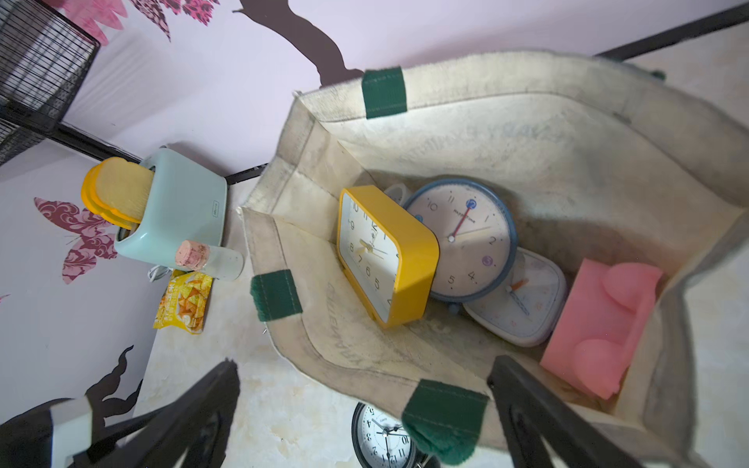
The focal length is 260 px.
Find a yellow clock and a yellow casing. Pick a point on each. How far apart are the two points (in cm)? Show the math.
Yellow clock: at (388, 247), depth ≈ 24.9 cm
Yellow casing: at (414, 241), depth ≈ 23.7 cm
Difference in the image plane ≈ 2.3 cm
Depth difference = 24.9 − 23.7 = 1.2 cm
Straight-line distance = √(difference in the image plane² + depth difference²) = √(2.3² + 1.2²) = 2.6 cm
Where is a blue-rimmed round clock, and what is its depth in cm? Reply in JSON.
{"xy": [456, 207], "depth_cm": 29.2}
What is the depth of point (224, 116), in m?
0.534
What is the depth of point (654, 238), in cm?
18.0
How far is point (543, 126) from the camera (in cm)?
19.1
